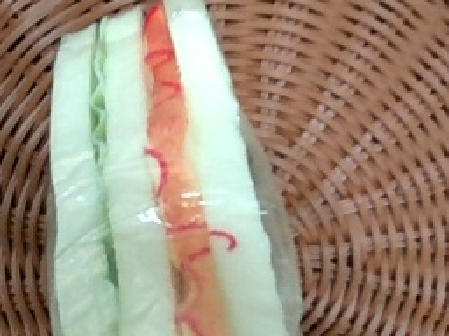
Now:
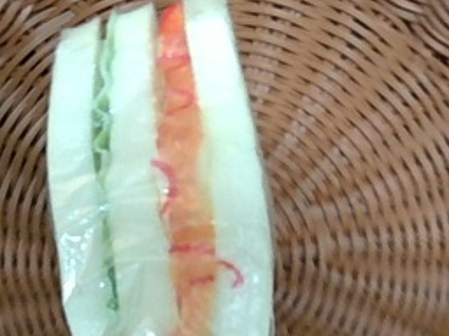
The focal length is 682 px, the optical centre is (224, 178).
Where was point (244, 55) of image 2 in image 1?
[262, 34]
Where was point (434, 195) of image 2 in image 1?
out of view
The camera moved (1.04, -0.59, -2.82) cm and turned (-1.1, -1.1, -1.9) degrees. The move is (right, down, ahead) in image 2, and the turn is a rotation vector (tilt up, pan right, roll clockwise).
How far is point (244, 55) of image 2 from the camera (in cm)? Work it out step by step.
In image 1: (262, 34)
Lens distortion: small
Corrected for the turn = (262, 34) rotated by (1.1, 1.1, 1.9) degrees = (280, 22)
Parallax in x = 280 − 244 = 36 px
Pixels from centre = 280 − 224 = 56 px
Depth = (focal length × move right − pixels from centre × move ahead) ÷ parallax = (682 × 1.04 − 56 × (-2.82)) ÷ 36 = (709.28 − (-157.92)) ÷ 36 = 867.2 ÷ 36 = 24.1 cm
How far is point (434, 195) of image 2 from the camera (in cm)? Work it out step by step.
In image 1: out of view, so can't triangulate
Depth ≈ 25.3 cm
